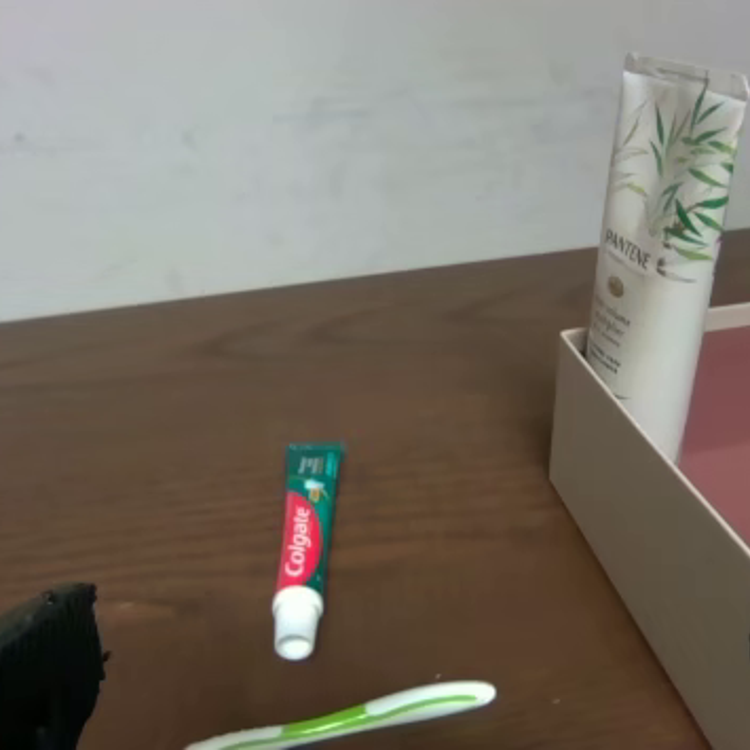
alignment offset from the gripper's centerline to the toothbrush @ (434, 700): 8 millimeters to the right and 156 millimeters down
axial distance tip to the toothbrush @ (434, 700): 109 millimeters
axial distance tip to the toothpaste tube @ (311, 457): 257 millimeters
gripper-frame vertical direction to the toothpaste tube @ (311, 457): Down
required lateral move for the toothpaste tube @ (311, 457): Left
